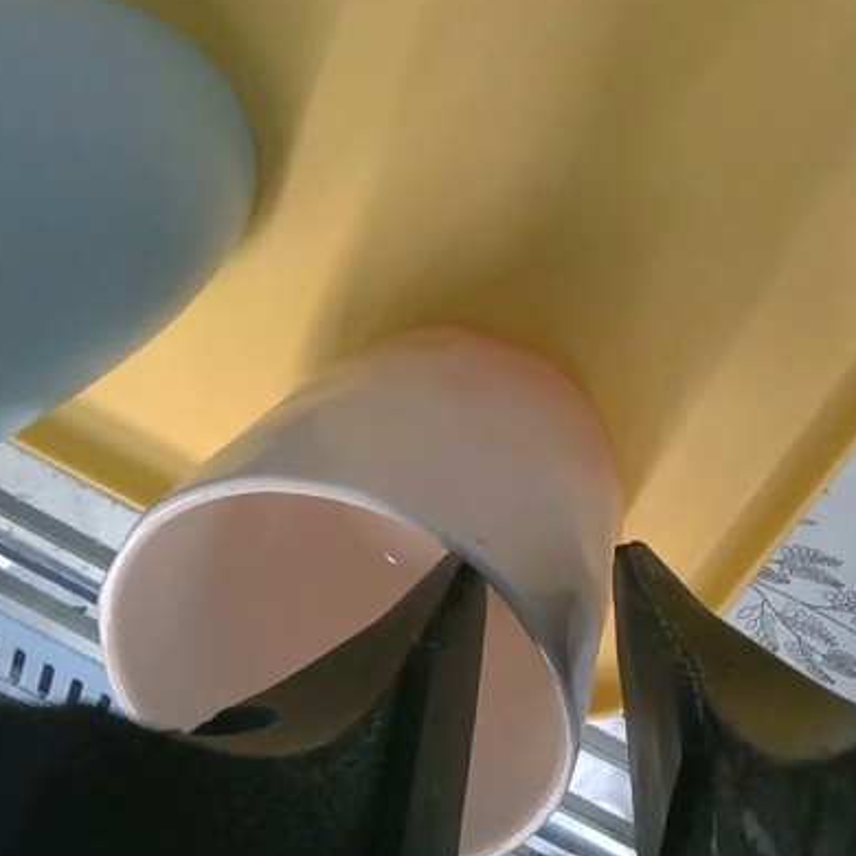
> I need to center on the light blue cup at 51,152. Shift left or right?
left
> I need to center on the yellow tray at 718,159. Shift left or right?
right
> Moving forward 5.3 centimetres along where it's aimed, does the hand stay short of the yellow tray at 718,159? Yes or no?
yes
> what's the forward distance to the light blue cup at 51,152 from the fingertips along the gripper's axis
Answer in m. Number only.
0.033
